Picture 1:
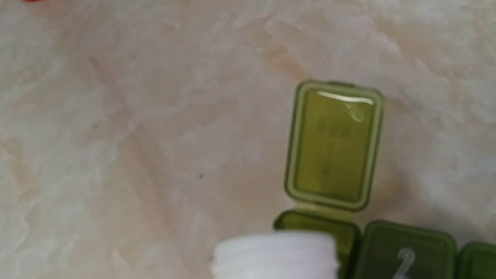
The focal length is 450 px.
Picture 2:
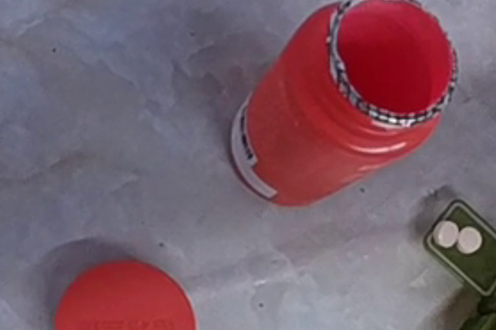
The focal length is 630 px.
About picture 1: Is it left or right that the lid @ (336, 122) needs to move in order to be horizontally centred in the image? left
